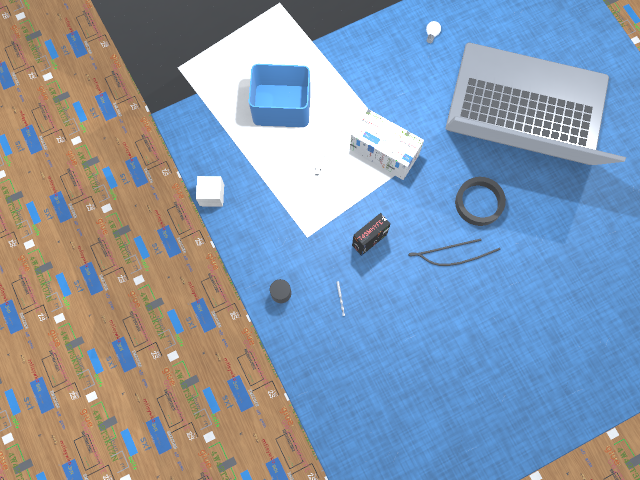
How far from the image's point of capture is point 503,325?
1342 millimetres

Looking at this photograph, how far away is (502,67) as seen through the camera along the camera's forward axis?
4.857 ft

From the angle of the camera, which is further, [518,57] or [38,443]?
[38,443]

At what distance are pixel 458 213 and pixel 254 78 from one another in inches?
19.76

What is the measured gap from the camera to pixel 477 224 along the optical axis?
1389 mm

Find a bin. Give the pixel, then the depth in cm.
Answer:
(280, 93), 147.5 cm

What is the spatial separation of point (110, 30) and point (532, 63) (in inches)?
39.72

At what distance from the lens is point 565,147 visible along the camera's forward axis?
1.25 m

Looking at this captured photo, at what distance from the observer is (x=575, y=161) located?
143.1 cm

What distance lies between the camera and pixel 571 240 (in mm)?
1388

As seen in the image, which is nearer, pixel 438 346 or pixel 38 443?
pixel 438 346

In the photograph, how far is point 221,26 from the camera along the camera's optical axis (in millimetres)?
1921

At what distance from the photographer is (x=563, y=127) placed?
1441 millimetres

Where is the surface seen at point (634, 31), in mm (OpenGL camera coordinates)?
(1021, 677, -2256)

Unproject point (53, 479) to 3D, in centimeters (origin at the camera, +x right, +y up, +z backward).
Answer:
(-72.3, -65.0, -188.7)

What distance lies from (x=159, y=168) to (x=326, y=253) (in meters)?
0.94

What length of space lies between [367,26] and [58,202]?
1125 mm

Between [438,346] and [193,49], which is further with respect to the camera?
[193,49]
